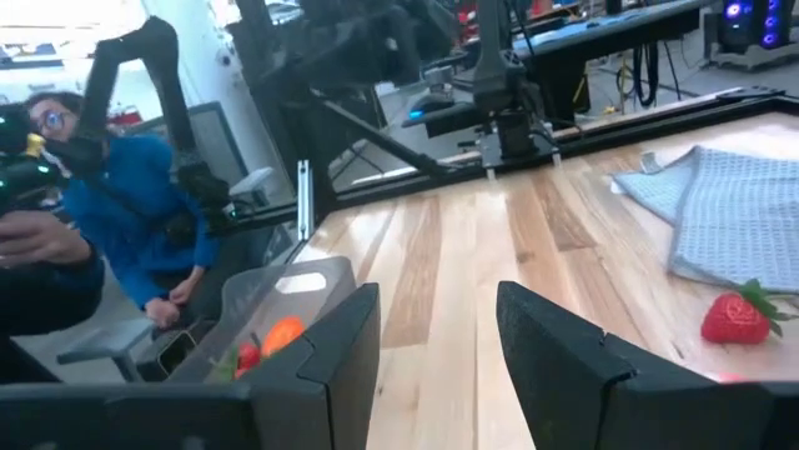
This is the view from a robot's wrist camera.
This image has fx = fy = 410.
How far would the fingers have to move in a straight line to touch the strawberry @ (742, 318)?
25.2 cm
